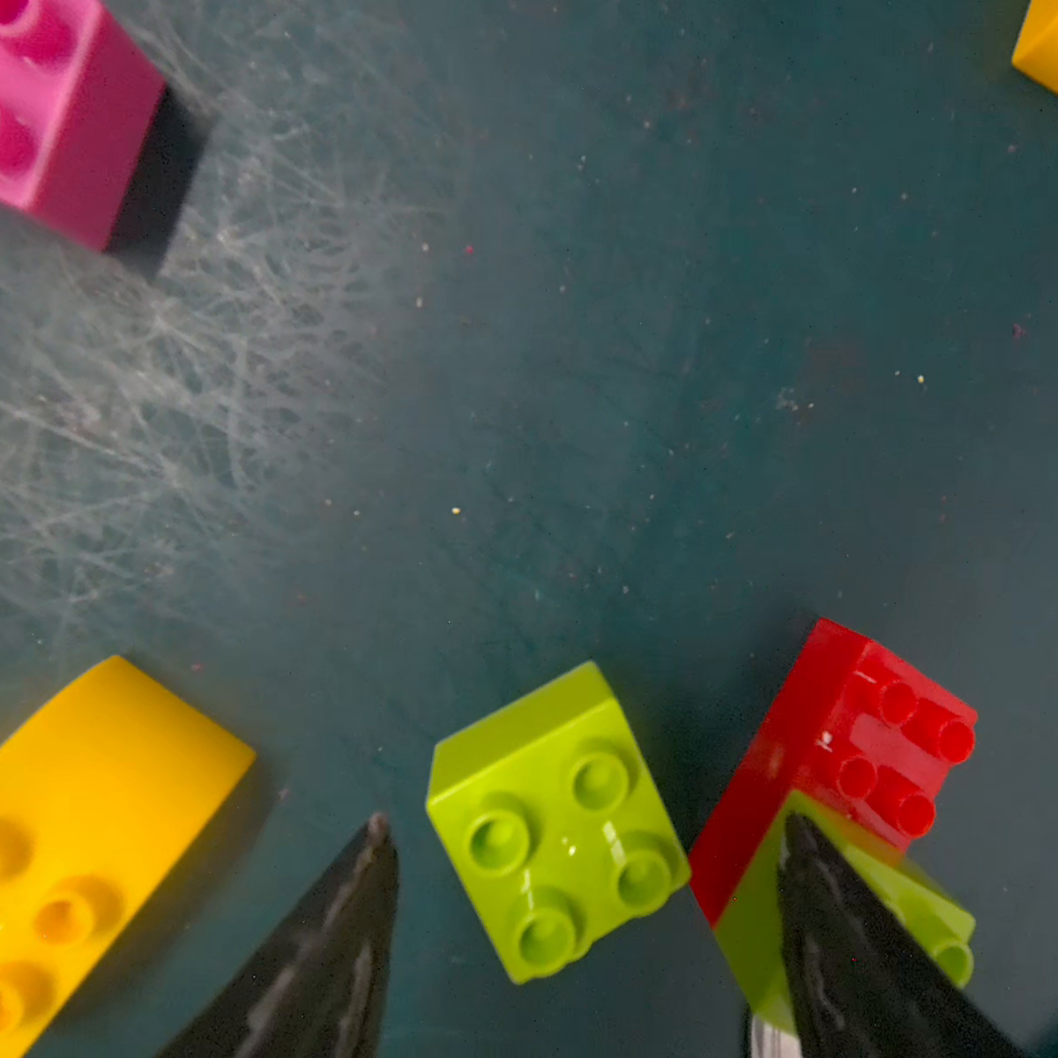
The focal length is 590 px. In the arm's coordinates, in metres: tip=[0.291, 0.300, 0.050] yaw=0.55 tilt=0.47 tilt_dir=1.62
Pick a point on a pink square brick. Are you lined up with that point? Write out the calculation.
Pink square brick: at (10, 93)
Going straight down, the gripper lands at: (575, 858)
Offset right in the picture ~ -0.084 m
Offset up in the picture ~ 0.110 m
Picture right, in the arm's axes = (cos(yaw), sin(yaw)) = (cos(0.55), sin(0.55)) = (0.853, 0.523)
Picture up, in the arm's axes = (-sin(yaw), cos(yaw)) = (-0.523, 0.853)
Move = offset right * picture right + offset up * picture up = -0.084 * (0.853, 0.523) + 0.110 * (-0.523, 0.853) = (-0.129, 0.050) m
Goal = tip + move = (0.291, 0.300) + (-0.129, 0.050) = (0.162, 0.350) m
Length of the move = sqrt((-0.129)**2 + 0.050**2) = 0.138 m
Lined up (within 0.02 m)? 0.138 >= 0.02, so no
